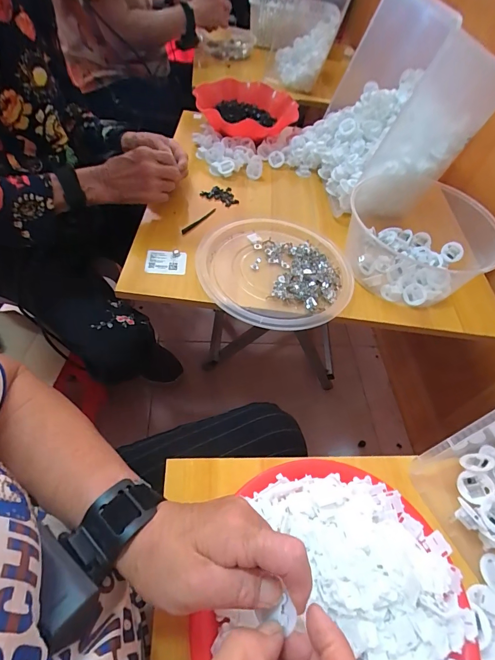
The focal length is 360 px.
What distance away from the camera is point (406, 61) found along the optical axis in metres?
0.725

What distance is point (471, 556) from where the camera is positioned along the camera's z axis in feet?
1.116

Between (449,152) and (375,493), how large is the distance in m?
0.551

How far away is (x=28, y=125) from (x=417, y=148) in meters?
0.637

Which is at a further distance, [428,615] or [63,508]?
[428,615]

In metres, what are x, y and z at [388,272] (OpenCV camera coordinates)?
(0.228, -0.092, 0.574)

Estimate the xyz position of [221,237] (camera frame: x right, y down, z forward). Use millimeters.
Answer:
(-42, -150, 580)

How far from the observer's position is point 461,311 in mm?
549

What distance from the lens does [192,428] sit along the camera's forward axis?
434 mm

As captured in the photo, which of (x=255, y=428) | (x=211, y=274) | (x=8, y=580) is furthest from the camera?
(x=211, y=274)

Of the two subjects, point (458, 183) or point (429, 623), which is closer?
point (429, 623)

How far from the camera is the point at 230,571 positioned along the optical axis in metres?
0.212

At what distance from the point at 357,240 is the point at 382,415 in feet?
2.051

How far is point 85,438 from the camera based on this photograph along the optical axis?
297 mm

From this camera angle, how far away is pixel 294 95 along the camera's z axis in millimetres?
1023

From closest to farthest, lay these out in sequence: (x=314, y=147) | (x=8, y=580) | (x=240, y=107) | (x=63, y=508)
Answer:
(x=8, y=580), (x=63, y=508), (x=314, y=147), (x=240, y=107)

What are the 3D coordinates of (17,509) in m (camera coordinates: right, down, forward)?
(-0.128, 0.100, 0.198)

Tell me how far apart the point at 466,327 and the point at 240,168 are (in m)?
0.506

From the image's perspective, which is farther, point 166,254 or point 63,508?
point 166,254

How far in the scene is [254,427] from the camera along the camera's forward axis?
423mm

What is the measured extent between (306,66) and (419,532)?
128.7 centimetres

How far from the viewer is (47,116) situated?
1.836 feet

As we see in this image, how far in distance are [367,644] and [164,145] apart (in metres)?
0.674
